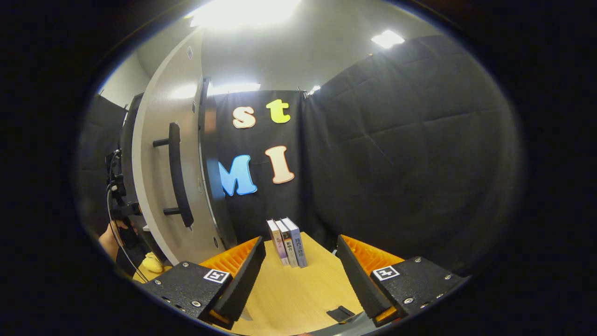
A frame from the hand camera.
[request] Which of the two, the spot at (338, 222) or the spot at (181, 134), is further from the camera?
[reply] the spot at (338, 222)
[request] how far is the spot at (283, 198) from the spot at (306, 139) in real life
Report lengths in cm.
[reply] 53.5 centimeters
[request] i need the depth for the spot at (272, 168)
Report lengths in cm.
[reply] 103.5 centimeters
[request] which one closer to camera, the spot at (225, 69) or the spot at (306, 139)?
[reply] the spot at (306, 139)
